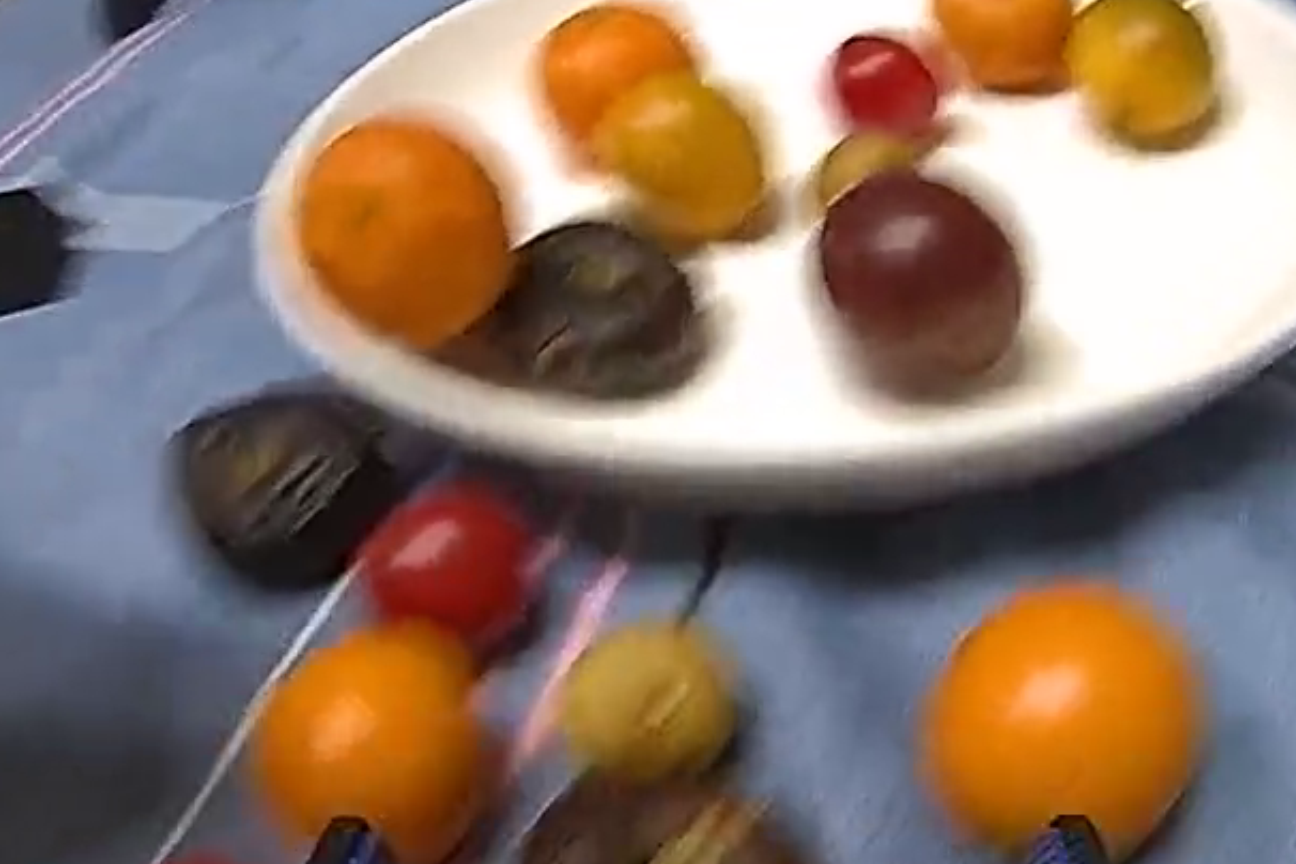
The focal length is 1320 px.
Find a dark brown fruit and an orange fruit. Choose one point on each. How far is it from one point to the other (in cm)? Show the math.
Dark brown fruit: at (927, 283), depth ~ 23.3 cm
Orange fruit: at (1070, 698), depth ~ 16.5 cm
Offset across the image ~ 6.6 cm
Depth offset = 23.3 - 16.5 = 6.8 cm
Total distance = sqrt(offset across the image**2 + depth offset**2) = sqrt(6.6**2 + 6.8**2) = 9.5 cm
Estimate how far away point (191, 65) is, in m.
0.45
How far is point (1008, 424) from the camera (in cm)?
19.8
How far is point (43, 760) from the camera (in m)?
0.22
